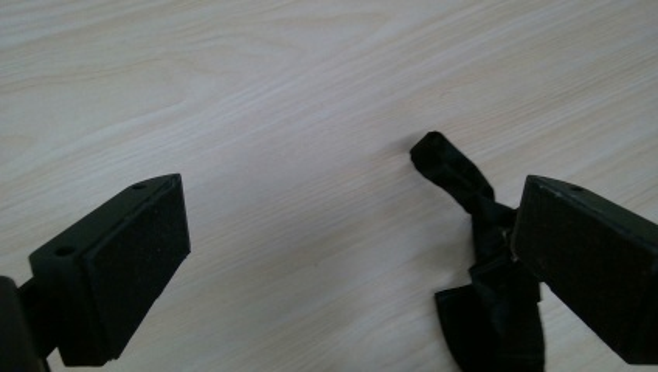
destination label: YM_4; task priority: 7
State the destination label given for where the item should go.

The destination label is YM_4.

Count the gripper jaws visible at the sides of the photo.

There are two gripper jaws, one on the left and one on the right.

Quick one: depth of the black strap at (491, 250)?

Approximately 15.4cm

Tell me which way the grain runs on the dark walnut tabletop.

The surface isn't dark walnut; it is a pale, light wood-look surface, with grain running diagonally up to the right.

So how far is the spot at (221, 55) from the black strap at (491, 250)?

Approximately 16.9cm

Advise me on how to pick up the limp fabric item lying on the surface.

Pinch a raised fold of the fabric between the jaws and lift slowly, since it is limp and will droop.

